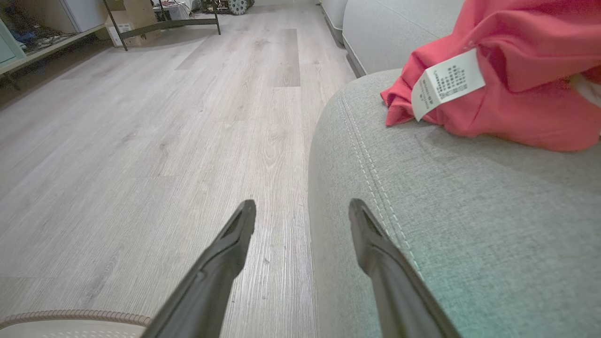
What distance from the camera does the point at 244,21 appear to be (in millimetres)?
2352

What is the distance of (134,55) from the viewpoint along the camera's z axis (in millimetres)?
1657

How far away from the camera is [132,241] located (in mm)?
553

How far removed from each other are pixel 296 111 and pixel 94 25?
5.946ft

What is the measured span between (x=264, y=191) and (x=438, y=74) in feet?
1.785

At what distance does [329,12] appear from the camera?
1.687 metres

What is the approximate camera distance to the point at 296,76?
1.249 m

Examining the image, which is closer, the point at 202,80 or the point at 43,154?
the point at 43,154

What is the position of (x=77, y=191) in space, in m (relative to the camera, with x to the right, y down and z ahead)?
(-0.662, 0.063, 0.685)

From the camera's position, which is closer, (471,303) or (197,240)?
(471,303)

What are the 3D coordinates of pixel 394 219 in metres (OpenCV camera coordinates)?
(0.068, 0.036, 0.171)

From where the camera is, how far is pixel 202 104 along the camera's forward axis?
3.469 ft

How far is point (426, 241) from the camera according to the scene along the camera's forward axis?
0.504ft

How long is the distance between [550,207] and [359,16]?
1.169m

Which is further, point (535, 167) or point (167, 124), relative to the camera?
point (167, 124)

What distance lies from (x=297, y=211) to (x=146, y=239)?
1.200ft

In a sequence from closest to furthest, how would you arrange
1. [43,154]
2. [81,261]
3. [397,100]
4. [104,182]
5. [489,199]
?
[489,199], [397,100], [81,261], [104,182], [43,154]

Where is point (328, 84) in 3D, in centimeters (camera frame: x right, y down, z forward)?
(14.2, -42.4, 116.9)

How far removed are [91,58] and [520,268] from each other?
242.4 cm

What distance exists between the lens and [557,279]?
0.119m

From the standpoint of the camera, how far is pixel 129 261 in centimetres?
51.7

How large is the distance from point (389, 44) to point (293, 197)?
1.797ft

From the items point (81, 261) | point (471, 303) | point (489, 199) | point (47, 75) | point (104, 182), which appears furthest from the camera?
point (47, 75)
